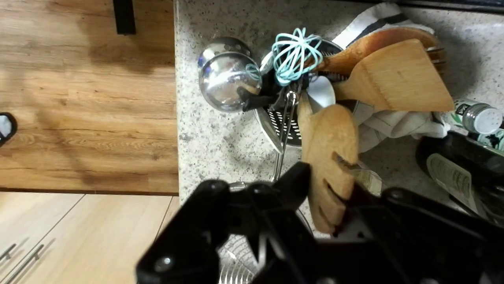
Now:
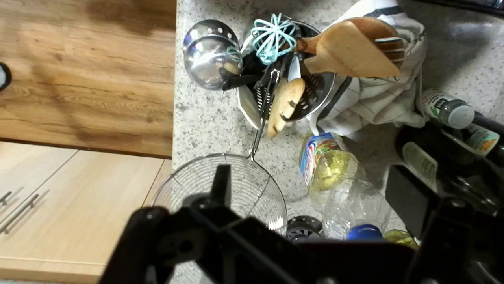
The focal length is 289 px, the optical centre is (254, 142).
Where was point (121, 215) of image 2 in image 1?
[129, 260]
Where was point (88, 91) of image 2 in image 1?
[92, 133]
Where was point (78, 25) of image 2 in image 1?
[81, 69]
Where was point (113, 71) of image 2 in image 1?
[117, 111]
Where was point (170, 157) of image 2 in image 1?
[177, 193]
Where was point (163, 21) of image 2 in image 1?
[163, 58]
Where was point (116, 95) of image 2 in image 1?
[121, 135]
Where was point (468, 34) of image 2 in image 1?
[479, 36]
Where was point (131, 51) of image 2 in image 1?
[133, 90]
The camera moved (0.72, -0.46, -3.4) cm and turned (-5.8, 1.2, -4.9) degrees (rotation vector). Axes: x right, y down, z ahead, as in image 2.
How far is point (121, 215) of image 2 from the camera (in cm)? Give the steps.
Match in image 1: (129, 260)
Lens distortion: small
Without the rotation = (129, 260) rotated by (5.8, -1.2, 4.9) degrees = (118, 217)
Shift in x = 118 − 121 = -3 px, too small to triangulate
Depth by eye ≈ 107.7 cm
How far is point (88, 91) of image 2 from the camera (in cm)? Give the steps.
Match in image 1: (92, 133)
Lens distortion: small
Without the rotation = (92, 133) rotated by (5.8, -1.2, 4.9) degrees = (85, 89)
Shift in x = 85 − 88 = -3 px, too small to triangulate
Depth by eye ≈ 141.0 cm
